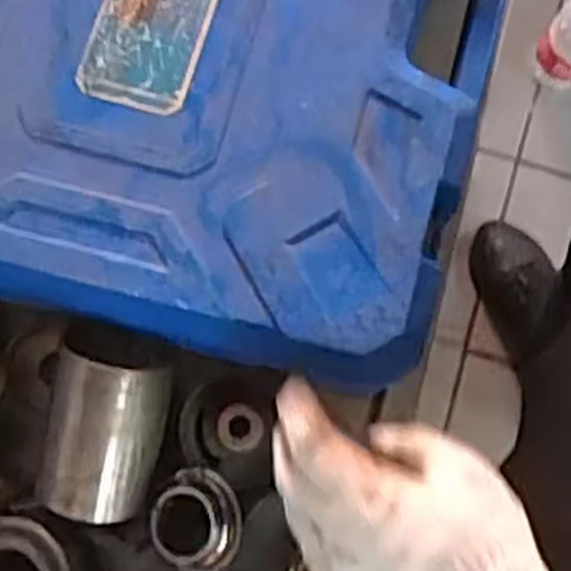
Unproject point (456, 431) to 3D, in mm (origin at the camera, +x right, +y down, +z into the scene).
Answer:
(252, 212, 1395)

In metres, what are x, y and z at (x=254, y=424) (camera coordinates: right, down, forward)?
(-0.019, 0.084, 0.586)

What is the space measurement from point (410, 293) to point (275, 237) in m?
0.084

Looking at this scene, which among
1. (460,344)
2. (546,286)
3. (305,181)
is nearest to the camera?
(305,181)

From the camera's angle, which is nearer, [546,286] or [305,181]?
[305,181]

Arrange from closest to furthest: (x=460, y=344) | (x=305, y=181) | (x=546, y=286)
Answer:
(x=305, y=181)
(x=546, y=286)
(x=460, y=344)

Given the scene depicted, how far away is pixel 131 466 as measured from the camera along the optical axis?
571mm

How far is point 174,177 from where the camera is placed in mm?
553

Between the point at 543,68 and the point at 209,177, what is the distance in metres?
0.996

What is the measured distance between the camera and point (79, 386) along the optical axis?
55.9cm

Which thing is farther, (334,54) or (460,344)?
(460,344)

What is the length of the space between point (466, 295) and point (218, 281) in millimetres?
902

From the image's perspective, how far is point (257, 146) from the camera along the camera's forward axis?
556mm

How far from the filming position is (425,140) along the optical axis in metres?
0.551

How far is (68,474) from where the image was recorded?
1.878 ft

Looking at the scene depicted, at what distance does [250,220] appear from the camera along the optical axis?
549mm

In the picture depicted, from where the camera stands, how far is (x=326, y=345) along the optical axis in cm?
52.8

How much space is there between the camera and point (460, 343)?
139.8 cm

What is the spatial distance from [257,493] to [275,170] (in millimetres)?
199

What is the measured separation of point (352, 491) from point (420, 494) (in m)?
0.031

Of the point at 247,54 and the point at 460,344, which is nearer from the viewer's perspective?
the point at 247,54

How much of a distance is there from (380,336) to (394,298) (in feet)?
0.074

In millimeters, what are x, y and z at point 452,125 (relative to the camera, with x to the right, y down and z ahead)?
(100, -96, 551)
